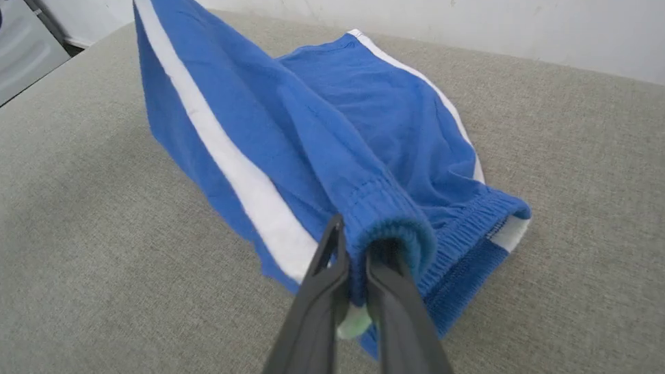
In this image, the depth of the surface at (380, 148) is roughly 23.1 cm.
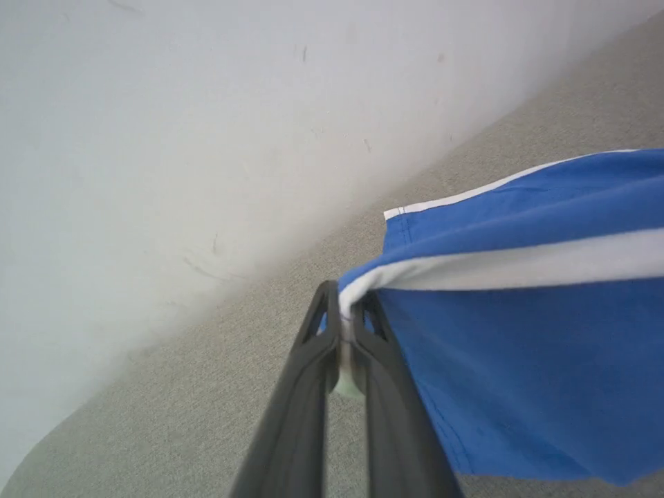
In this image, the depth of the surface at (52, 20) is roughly 25.3 cm.
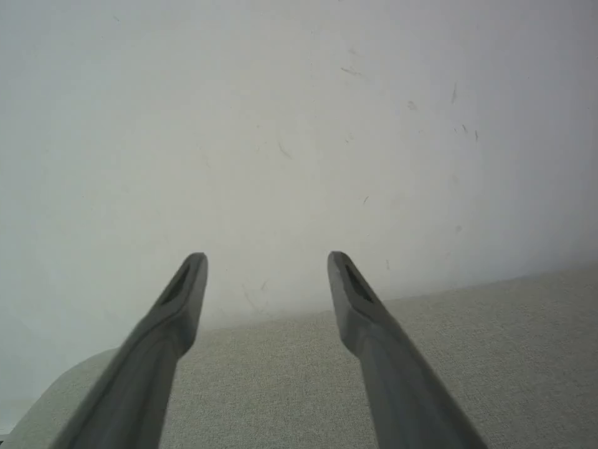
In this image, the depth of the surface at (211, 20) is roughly 39.6 cm.
